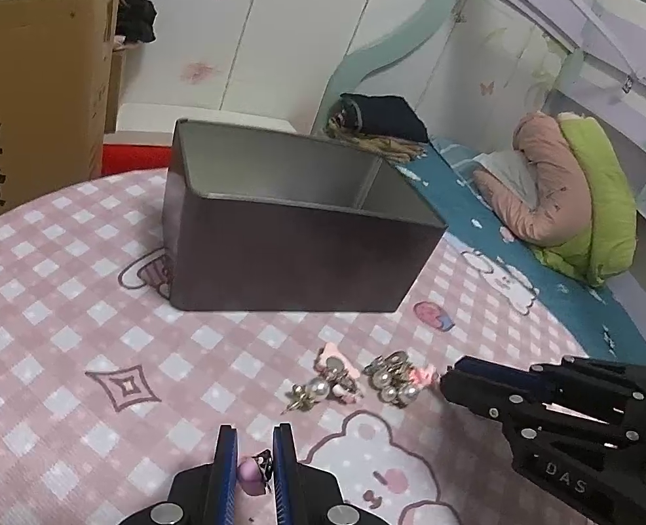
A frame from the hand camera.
The distance between the lens and the surface at [77, 320] is 16.8 cm.
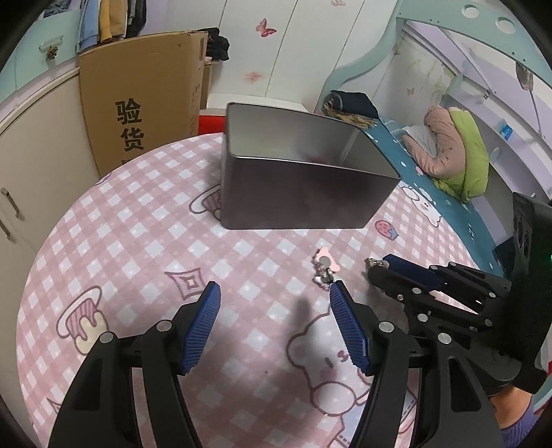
The distance between the lens and the surface at [354, 164] is 22.2 cm.
